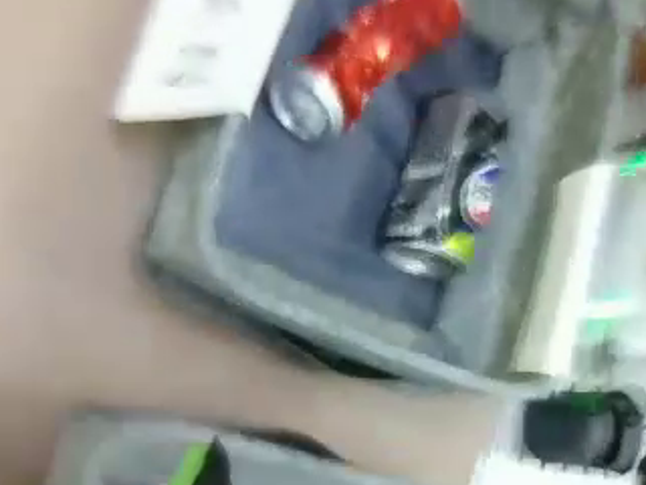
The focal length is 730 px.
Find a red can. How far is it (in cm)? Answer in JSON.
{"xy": [362, 49], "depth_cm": 40.5}
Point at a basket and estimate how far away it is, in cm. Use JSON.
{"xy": [315, 334], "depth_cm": 33.0}
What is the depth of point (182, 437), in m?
0.29
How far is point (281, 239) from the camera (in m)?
0.42
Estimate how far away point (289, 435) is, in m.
0.42
